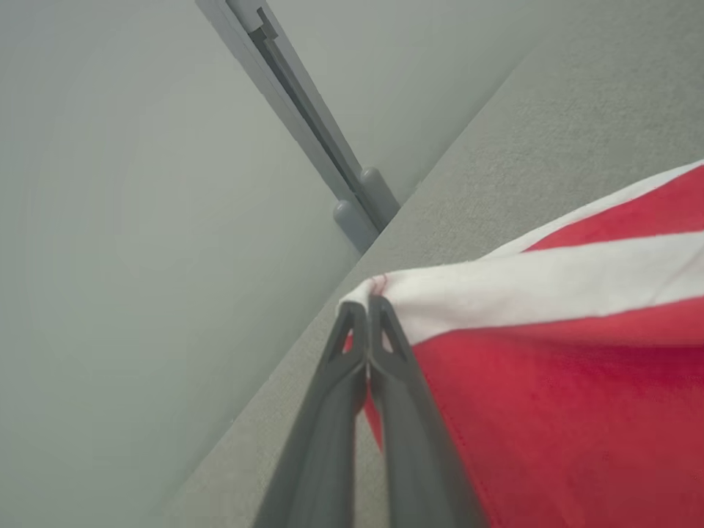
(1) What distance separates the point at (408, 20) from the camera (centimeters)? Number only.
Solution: 54.9
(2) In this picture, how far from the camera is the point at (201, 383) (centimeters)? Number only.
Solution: 51.9
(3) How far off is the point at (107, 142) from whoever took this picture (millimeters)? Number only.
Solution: 366
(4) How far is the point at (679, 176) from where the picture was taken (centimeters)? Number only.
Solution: 17.7
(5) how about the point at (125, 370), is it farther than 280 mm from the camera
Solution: Yes.
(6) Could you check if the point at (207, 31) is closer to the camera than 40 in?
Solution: Yes.
